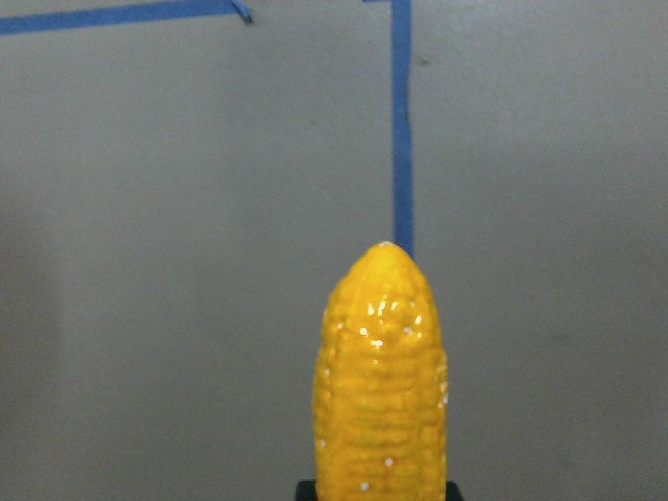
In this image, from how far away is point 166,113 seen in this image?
263 millimetres

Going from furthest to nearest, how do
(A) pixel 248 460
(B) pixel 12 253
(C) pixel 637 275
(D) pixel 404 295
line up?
(B) pixel 12 253 → (A) pixel 248 460 → (C) pixel 637 275 → (D) pixel 404 295

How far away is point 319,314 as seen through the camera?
250 millimetres

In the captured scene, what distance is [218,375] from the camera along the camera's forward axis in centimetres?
25.8

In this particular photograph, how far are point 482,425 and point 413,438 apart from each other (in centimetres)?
14.2

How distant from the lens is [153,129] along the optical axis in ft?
0.868

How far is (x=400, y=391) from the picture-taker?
11.3 cm

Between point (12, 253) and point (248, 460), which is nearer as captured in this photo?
point (248, 460)

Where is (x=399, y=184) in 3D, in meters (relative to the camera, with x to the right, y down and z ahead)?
(0.032, -0.033, 0.244)

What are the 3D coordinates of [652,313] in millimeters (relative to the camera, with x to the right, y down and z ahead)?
(149, 30, 226)

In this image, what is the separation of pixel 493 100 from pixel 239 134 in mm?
131

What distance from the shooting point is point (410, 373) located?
114mm

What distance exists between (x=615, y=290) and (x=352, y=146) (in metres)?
0.145

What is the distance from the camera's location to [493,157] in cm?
23.8

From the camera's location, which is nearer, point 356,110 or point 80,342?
point 356,110

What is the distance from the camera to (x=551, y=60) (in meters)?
0.234

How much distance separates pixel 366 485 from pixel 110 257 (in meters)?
0.211

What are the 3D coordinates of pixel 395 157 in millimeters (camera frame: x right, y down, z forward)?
(30, -47, 245)

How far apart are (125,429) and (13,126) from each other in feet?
0.609

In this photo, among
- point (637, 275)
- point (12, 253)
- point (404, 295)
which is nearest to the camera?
point (404, 295)

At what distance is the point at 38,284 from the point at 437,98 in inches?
9.58

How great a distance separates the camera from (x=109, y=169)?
26.9cm
